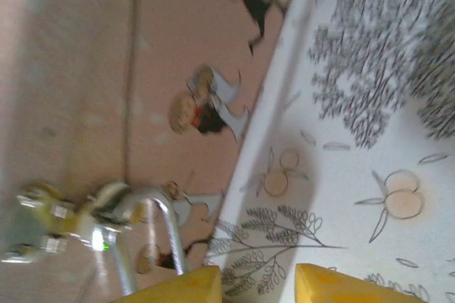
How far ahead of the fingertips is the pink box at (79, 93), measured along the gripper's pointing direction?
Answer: 0.010 m more.
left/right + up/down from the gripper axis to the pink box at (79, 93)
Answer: Move 0.046 m left and 0.055 m up.
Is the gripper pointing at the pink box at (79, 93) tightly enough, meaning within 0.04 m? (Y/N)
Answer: N
